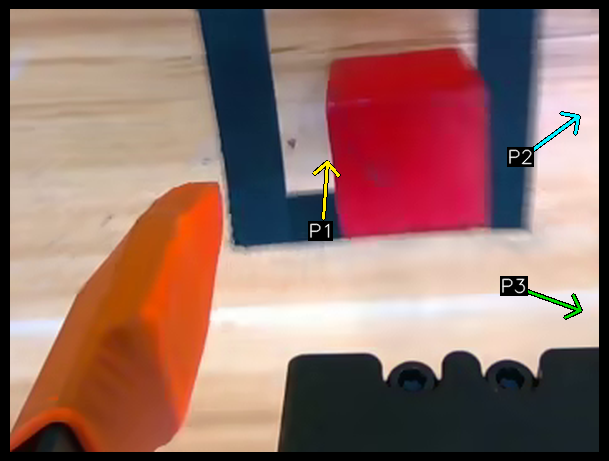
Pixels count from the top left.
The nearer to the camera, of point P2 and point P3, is point P2.
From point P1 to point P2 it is 3.2in.
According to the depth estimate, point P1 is 8.4in from the camera.
